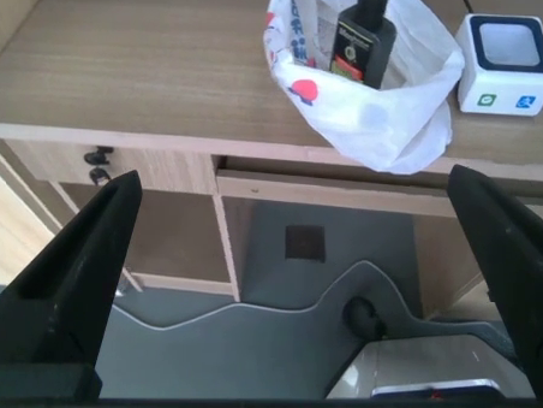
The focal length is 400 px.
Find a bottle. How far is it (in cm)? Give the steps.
Position in the image: (367, 33)
Opposite edges: (336, 27), (394, 39)
Size in pixels = sqrt((394 - 336)**2 + (39 - 27)**2) = 59 px
True size ~ 6.5 cm
Distance from the camera = focal length * true size / size in pixels = 400 * 6.5 / 59 = 44.1 cm
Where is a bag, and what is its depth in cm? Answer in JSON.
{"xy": [385, 125], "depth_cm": 39.2}
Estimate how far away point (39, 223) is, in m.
0.710
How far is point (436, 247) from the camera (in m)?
0.987
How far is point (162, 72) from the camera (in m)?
0.531
